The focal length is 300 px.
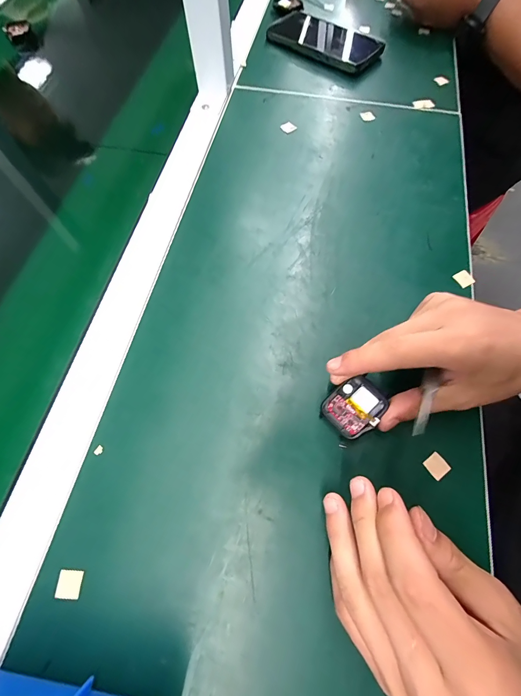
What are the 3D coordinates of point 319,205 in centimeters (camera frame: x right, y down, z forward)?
(6.4, -15.5, 33.0)

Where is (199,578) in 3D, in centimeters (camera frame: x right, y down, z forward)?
(-4.1, 15.5, 20.3)

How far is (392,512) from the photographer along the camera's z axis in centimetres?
15.6

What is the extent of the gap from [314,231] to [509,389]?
0.218m

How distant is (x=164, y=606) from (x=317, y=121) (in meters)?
0.506

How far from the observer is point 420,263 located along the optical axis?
12.06 inches

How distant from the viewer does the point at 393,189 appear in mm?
341

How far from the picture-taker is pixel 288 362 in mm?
260

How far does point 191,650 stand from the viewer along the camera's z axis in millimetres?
191

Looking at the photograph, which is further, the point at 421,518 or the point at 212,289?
the point at 212,289

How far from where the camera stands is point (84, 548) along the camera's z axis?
21.0 cm

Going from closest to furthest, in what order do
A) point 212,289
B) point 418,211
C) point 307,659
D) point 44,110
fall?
point 307,659 → point 212,289 → point 418,211 → point 44,110

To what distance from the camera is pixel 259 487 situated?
0.741 ft

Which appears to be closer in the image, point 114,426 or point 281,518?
point 281,518

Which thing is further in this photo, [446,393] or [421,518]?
[446,393]

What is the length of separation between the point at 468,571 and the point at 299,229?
0.963 feet

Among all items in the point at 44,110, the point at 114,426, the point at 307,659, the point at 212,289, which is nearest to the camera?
the point at 307,659

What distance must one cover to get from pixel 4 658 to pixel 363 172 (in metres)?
0.509

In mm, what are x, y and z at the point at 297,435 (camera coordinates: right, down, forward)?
(29, 69, 240)

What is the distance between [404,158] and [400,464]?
0.343 metres

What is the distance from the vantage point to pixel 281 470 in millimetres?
232

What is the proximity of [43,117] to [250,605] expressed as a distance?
1.285 meters

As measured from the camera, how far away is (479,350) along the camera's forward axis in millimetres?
181
